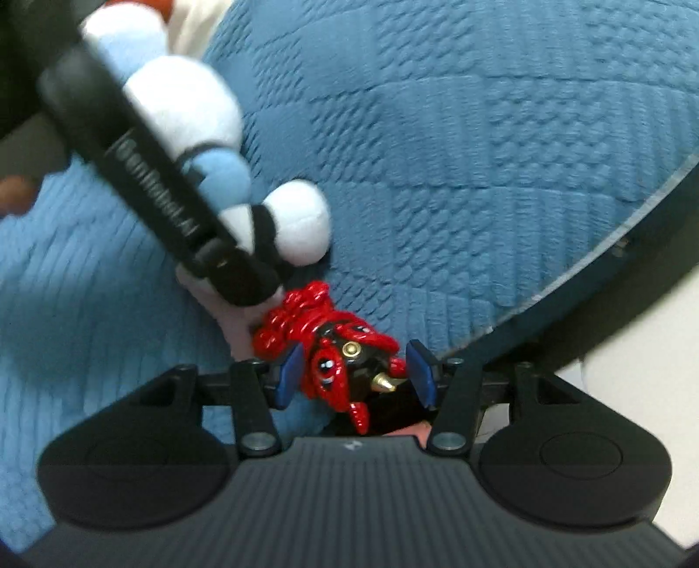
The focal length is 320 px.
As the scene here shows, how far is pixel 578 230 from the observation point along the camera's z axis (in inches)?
5.34

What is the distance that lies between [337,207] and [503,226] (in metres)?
0.11

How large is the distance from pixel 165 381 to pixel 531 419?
9.4cm

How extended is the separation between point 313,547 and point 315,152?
217 mm

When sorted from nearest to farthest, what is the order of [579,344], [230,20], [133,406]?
1. [133,406]
2. [579,344]
3. [230,20]

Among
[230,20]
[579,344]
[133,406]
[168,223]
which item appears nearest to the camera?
[133,406]

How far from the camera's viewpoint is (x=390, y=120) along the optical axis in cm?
17.9

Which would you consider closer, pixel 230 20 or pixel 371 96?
pixel 371 96

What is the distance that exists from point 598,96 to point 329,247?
19.6cm

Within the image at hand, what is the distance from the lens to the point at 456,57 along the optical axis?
0.15 m

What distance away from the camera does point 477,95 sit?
149 mm

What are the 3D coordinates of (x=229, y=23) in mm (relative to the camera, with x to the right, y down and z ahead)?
(-120, -231, 215)

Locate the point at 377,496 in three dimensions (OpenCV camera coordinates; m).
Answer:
(0.003, 0.036, 0.043)

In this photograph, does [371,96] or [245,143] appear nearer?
[371,96]

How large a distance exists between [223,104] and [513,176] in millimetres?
200

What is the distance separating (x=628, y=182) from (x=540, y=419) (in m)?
0.13

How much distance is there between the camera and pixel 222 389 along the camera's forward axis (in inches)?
3.26

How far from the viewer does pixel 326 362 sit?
159 millimetres

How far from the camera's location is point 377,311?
0.21 metres

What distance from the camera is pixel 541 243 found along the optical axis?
0.15 meters

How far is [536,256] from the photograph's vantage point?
0.493 ft

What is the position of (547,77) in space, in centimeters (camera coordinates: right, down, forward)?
(9.9, -10.3, 12.5)

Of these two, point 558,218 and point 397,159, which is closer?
point 558,218
